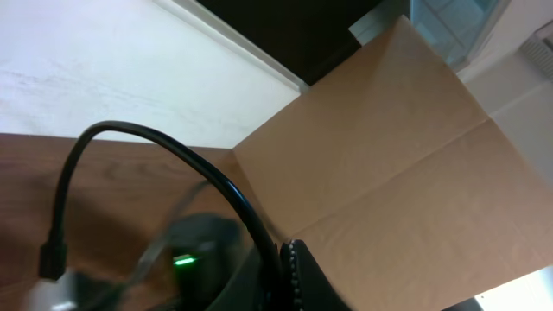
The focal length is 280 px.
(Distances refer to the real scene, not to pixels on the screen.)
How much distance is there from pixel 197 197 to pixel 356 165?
520mm

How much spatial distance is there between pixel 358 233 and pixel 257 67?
0.623 meters

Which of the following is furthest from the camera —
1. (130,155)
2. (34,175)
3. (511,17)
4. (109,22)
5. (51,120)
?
(511,17)

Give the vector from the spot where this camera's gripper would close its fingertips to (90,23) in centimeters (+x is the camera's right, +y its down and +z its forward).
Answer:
(-27.4, -22.6, 31.0)

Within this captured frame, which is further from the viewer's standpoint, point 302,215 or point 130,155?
point 302,215

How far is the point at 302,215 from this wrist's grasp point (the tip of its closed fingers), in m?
0.941

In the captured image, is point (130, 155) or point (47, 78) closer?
point (47, 78)

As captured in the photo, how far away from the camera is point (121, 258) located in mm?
530

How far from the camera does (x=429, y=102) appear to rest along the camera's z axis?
0.853 metres

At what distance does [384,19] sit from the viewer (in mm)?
930

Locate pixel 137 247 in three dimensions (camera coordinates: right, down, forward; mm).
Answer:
(-288, 187, 570)

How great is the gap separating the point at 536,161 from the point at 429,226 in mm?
2868

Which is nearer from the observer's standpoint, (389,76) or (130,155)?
(130,155)

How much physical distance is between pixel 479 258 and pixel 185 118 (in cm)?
93.1

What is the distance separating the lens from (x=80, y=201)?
529 millimetres

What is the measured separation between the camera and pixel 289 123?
1037mm

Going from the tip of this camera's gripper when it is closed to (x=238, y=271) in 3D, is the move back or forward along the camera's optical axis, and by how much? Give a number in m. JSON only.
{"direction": "back", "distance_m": 0.025}

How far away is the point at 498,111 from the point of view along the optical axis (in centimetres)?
290.1

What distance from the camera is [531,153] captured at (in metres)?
2.797

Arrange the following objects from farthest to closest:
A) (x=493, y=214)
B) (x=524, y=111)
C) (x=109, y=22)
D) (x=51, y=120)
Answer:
(x=524, y=111)
(x=493, y=214)
(x=51, y=120)
(x=109, y=22)

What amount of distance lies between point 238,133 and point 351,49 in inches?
19.44

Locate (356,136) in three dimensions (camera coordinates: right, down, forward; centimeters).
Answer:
(26.1, -6.3, 94.2)

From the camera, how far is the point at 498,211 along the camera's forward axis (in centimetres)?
79.2

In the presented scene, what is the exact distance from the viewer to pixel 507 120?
2871 millimetres

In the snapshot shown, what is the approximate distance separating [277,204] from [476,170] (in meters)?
0.643

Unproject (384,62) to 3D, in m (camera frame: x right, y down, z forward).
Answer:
(0.342, -0.302, 0.907)

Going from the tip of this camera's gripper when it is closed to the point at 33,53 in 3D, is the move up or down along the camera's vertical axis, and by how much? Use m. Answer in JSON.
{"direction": "up", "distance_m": 0.181}
